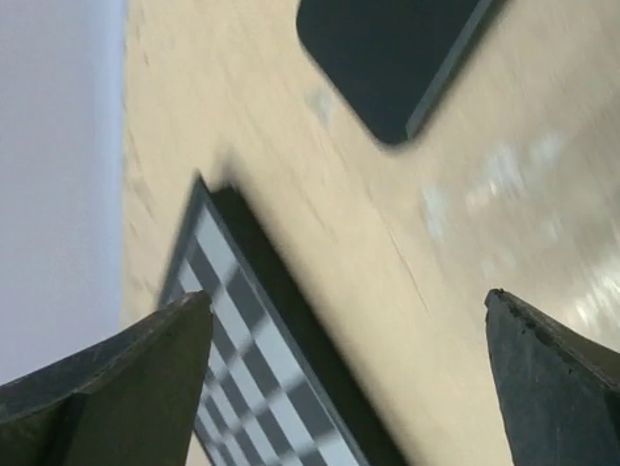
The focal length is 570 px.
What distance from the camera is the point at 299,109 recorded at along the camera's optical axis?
0.25 metres

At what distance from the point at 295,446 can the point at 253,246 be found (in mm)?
126

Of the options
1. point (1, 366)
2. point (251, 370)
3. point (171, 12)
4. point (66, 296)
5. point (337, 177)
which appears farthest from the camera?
point (1, 366)

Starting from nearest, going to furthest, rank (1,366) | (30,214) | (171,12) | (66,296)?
(171,12) → (30,214) → (66,296) → (1,366)

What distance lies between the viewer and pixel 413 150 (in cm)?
20.2

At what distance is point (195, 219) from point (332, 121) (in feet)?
0.45

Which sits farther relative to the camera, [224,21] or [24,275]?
[24,275]

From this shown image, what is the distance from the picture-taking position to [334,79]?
21.4cm

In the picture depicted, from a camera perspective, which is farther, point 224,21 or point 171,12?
point 171,12

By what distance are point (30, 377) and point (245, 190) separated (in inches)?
9.21

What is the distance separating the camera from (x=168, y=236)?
0.46 metres

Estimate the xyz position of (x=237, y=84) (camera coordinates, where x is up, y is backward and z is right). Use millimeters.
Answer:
(73, -285, -35)

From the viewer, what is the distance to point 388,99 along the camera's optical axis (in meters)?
0.19

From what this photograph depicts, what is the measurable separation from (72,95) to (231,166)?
0.628ft

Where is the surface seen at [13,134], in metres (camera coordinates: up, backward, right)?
(0.074, -0.442, -0.222)

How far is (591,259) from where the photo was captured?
158 millimetres

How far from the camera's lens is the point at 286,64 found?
246mm

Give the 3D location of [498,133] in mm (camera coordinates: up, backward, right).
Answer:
(30, -169, 57)

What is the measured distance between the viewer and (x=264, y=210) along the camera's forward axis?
1.021ft

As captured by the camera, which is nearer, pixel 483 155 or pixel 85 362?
pixel 85 362

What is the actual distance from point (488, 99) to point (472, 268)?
61 mm

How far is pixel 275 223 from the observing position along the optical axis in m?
0.30

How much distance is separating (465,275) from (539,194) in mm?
47
